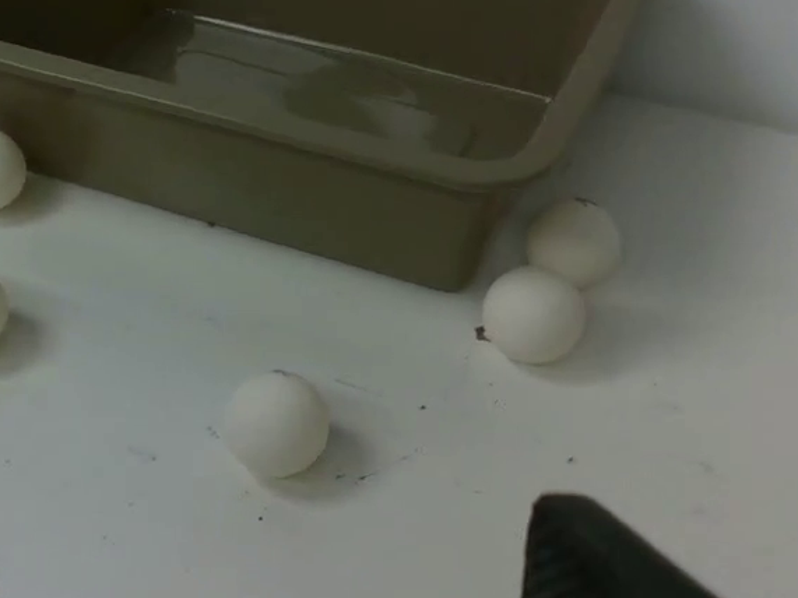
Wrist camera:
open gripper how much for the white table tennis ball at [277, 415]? about 3.8 cm
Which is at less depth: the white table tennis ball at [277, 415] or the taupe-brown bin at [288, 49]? the white table tennis ball
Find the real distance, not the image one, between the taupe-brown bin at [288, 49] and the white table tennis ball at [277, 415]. about 30.3 cm
